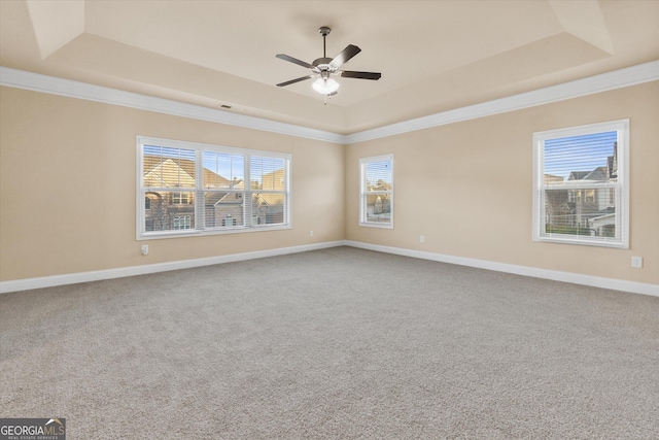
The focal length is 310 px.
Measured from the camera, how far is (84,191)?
4.32 meters

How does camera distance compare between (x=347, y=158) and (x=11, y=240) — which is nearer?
(x=11, y=240)

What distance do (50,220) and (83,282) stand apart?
0.93 m

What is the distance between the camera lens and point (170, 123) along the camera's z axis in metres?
5.03

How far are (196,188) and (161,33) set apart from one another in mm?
2402

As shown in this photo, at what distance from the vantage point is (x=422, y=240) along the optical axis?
6.09 meters

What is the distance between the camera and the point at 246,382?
196cm

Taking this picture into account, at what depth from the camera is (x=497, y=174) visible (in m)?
5.03

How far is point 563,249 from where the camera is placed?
4387 mm

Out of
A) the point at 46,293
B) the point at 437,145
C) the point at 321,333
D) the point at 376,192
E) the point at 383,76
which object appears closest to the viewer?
the point at 321,333

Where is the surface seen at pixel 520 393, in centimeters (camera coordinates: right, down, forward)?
(113, 103, 185)

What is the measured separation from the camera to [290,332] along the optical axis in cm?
272

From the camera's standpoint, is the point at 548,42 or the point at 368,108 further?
the point at 368,108

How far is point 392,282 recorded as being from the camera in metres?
4.35

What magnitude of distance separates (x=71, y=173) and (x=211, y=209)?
200cm

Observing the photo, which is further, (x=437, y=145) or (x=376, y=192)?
(x=376, y=192)

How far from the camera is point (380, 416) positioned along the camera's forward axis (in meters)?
1.64

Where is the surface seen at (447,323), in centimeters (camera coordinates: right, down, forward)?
(111, 97, 292)

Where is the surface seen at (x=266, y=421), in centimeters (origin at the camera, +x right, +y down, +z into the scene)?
(-33, 104, 160)

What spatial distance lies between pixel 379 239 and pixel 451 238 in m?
1.69

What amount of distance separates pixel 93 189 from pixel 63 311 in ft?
6.28

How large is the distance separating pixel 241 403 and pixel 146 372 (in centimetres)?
79

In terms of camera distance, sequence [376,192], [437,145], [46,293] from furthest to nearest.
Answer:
[376,192]
[437,145]
[46,293]
